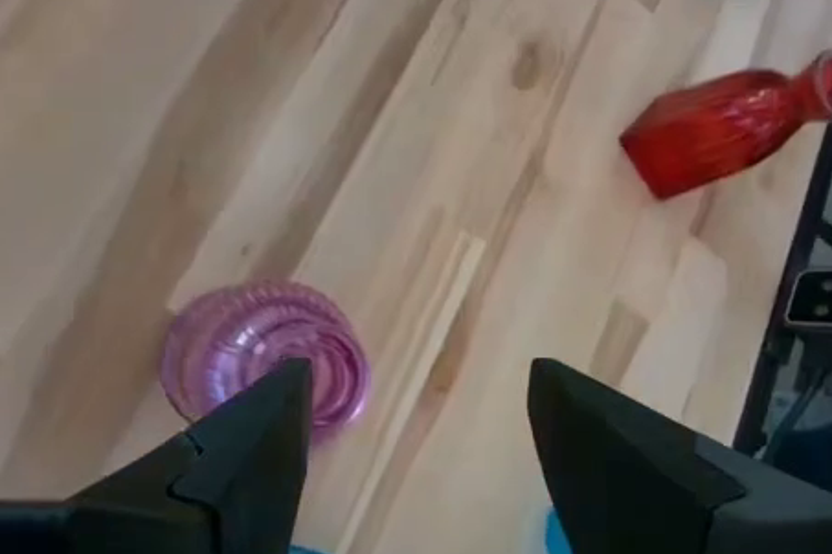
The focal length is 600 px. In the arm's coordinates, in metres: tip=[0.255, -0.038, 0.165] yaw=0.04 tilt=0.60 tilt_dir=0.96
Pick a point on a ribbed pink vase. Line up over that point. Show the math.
Ribbed pink vase: pixel (247, 331)
Spot straight below the gripper: (247, 367)
Offset right in the image ≈ -0.013 m
Offset up in the image ≈ 0.014 m
Image right, in the arm's axes = (cos(yaw), sin(yaw)) = (cos(0.04), sin(0.04)) = (0.999, 0.040)
Image up, in the arm's axes = (-sin(yaw), cos(yaw)) = (-0.040, 0.999)
Move = offset right × image right + offset up × image up = -0.013 × (0.999, 0.040) + 0.014 × (-0.040, 0.999) = (-0.014, 0.013) m
Target = tip + move = (0.255, -0.038) + (-0.014, 0.013) = (0.241, -0.025) m
Length of the move = √((-0.014)² + 0.013²) = 0.019 m
Lined up before moving (within 0.02 m)? 0.019 < 0.02, so yes
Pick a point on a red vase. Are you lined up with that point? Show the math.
Red vase: pixel (708, 131)
Spot straight below the gripper: (247, 367)
Offset right in the image ≈ 0.248 m
Offset up in the image ≈ 0.131 m
Image right, in the arm's axes = (cos(yaw), sin(yaw)) = (cos(0.04), sin(0.04)) = (0.999, 0.040)
Image up, in the arm's axes = (-sin(yaw), cos(yaw)) = (-0.040, 0.999)
Move = offset right × image right + offset up × image up = 0.248 × (0.999, 0.040) + 0.131 × (-0.040, 0.999) = (0.243, 0.141) m
Target = tip + move = (0.255, -0.038) + (0.243, 0.141) = (0.498, 0.103) m
Length of the move = √(0.243² + 0.141²) = 0.281 m
Lined up (within 0.02 m)? 0.281 ≥ 0.02, so no
